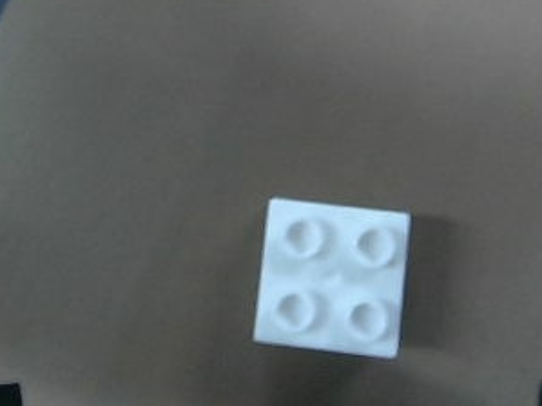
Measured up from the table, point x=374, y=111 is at 0.0 cm.
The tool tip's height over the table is 4.4 cm.
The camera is 21.0 cm above the table.
